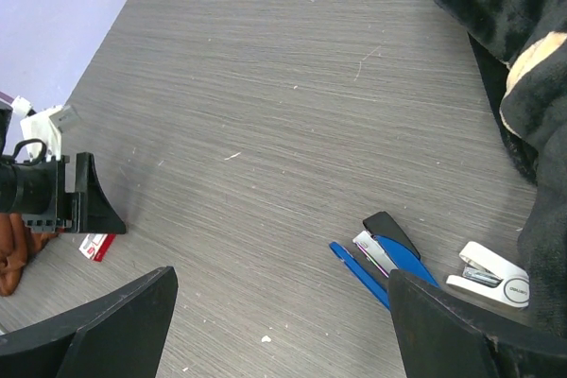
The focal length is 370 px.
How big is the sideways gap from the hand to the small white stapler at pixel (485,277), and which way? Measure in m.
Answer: right: 0.175
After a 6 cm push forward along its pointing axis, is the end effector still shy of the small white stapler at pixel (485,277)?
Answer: yep
